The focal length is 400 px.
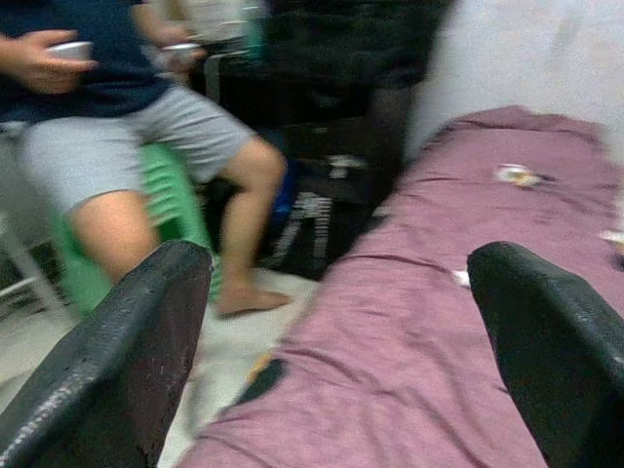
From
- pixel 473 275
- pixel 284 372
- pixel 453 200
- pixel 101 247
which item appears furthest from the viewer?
pixel 453 200

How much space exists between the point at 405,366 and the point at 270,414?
0.613 ft

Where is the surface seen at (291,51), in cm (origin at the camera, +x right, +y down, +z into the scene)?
(-6.2, -48.0, 106.2)

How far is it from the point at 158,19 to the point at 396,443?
981mm

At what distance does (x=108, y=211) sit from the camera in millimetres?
717

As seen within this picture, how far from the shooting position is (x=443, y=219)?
0.88 metres

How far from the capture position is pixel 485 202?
3.059 ft

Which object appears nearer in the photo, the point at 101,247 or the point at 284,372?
the point at 284,372

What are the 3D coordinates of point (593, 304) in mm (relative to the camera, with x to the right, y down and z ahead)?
(47, 13, 67)

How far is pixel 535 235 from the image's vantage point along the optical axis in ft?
2.67

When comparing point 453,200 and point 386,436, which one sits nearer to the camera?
point 386,436

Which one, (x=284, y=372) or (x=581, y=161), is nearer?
(x=284, y=372)

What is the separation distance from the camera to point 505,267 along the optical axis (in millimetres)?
86

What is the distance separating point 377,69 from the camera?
38.25 inches

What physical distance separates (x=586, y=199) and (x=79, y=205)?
3.568ft

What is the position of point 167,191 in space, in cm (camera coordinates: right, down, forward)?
(-37.5, -9.7, 100.9)

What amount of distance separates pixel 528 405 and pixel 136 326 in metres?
0.07

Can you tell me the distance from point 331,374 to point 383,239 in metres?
0.36

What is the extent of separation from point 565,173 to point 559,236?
30.3 centimetres

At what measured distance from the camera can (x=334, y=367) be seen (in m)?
0.54

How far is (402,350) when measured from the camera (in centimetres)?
55.8

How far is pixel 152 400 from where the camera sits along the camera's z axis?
69mm

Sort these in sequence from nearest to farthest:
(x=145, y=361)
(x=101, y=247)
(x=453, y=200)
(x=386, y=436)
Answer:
1. (x=145, y=361)
2. (x=386, y=436)
3. (x=101, y=247)
4. (x=453, y=200)
